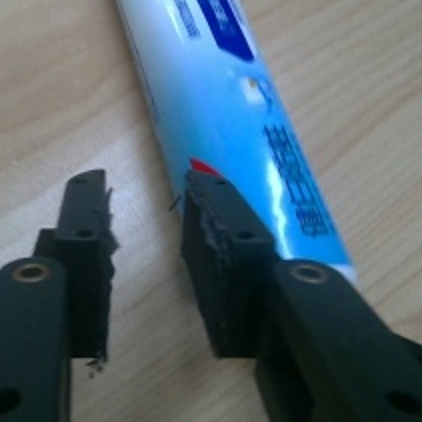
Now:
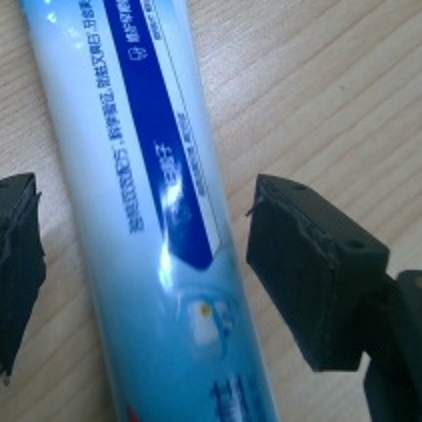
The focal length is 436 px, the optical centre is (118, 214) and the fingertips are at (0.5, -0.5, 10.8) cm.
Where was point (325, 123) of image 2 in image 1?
[326, 29]
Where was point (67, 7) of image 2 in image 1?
out of view
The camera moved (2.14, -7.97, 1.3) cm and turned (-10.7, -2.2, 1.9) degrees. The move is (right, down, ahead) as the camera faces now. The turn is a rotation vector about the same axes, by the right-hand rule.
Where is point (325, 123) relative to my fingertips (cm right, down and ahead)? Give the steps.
In image 1: (326, 29)
Lens distortion: small
Corrected for the turn = (326, 29) rotated by (10.7, 2.2, -1.9) degrees = (363, -90)
Disparity in y = -90 − 123 = -213 px
Pixels from centre = -90 − 214 = -304 px
Depth = (focal length × move down − pixels from centre × move ahead) / disparity = (436 × (-7.97) − (-304) × 1.3) / (-213) = (-3474.92 − (-395.2)) / (-213) = -3079.72 / (-213) = 14.5 cm
Right of the camera = (x − centre x) × depth / focal length = (325 − 118) × 14.5 / 436 = 6.9 cm
Down from the camera = (y − centre y) × depth / focal length = (123 − 214) × 14.5 / 436 = -3.0 cm
Offset = (right, down, depth) − fingertips = (6.9, -3.0, 14.5) − (0.5, -0.5, 10.8) = (6.4, -2.5, 3.7) cm
Between the fingers? no
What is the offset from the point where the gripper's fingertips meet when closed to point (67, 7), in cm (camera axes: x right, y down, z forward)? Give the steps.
In image 1: out of view, so can't triangulate
Depth ≈ 12.0 cm
Right of the camera = (x − centre x) × depth / focal length = (67 − 118) × 12.0 / 436 = -1.4 cm
Down from the camera = (y − centre y) × depth / focal length = (7 − 214) × 12.0 / 436 = -5.7 cm
Offset = (right, down, depth) − fingertips = (-1.4, -5.7, 12.0) − (0.5, -0.5, 10.8) = (-1.9, -5.2, 1.2) cm
Between the fingers? no
